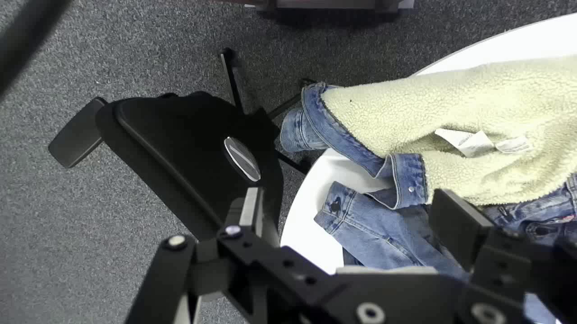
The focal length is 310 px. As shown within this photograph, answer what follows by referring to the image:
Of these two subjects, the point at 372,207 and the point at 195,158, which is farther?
the point at 372,207

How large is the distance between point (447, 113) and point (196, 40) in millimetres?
1147

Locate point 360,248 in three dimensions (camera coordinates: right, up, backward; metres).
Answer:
(0.155, -0.175, -0.619)

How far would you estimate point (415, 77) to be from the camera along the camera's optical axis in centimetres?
49.4

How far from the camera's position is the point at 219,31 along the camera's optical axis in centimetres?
128.5

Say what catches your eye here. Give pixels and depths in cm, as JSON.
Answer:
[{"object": "jacket", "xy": [373, 230], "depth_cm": 59.2}]

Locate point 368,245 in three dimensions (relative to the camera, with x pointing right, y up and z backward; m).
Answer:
(0.168, -0.166, -0.612)

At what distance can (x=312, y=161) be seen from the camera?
1.433 metres

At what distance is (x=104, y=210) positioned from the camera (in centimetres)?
188.2

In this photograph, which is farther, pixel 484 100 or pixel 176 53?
pixel 176 53

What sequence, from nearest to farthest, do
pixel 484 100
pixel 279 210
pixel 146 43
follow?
pixel 484 100, pixel 279 210, pixel 146 43

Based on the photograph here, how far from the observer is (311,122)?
0.559m

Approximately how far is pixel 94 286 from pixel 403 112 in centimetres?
253.0

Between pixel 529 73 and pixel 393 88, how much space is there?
17.6 centimetres

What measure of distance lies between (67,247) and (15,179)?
21.41 inches

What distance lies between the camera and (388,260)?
24.38 inches

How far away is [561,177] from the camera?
1.488ft

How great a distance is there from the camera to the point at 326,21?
46.58 inches
